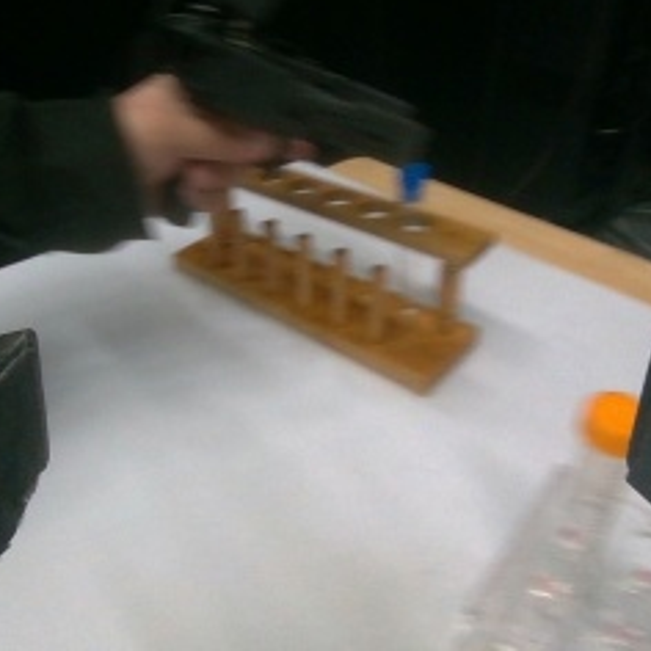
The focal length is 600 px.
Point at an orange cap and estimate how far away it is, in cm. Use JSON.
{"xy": [611, 409], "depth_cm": 19.1}
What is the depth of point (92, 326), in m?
0.45
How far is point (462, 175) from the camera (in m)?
1.55
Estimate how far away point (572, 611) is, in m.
0.19
